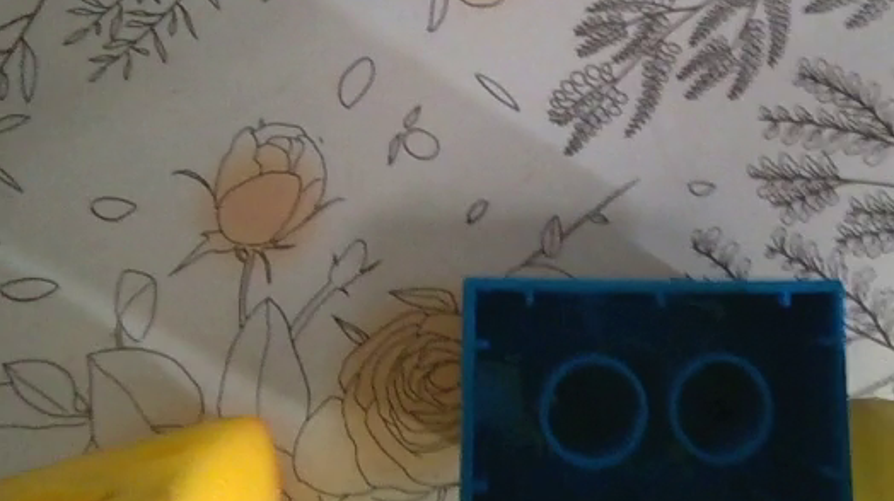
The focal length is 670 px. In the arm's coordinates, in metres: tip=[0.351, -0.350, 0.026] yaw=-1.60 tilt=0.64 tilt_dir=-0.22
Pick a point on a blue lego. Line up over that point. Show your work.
Blue lego: at (644, 413)
Going straight down, the gripper lands at: (550, 439)
Gap right in the picture ≈ 0.009 m
Gap up in the picture ≈ 0.005 m
Picture right, in the arm's axes = (cos(yaw), sin(yaw)) = (cos(-1.60), sin(-1.60)) = (-0.029, -1.000)
Picture up, in the arm's axes = (-sin(yaw), cos(yaw)) = (1.000, -0.029)
Move = gap right × picture right + gap up × picture up = 0.009 × (-0.029, -1.000) + 0.005 × (1.000, -0.029) = (0.005, -0.009) m
New position = tip + move = (0.351, -0.350) + (0.005, -0.009) = (0.356, -0.359) m
Distance to move = √(0.005² + (-0.009)²) = 0.010 m
Already lined up (within 0.02 m)? 0.010 < 0.02, so yes
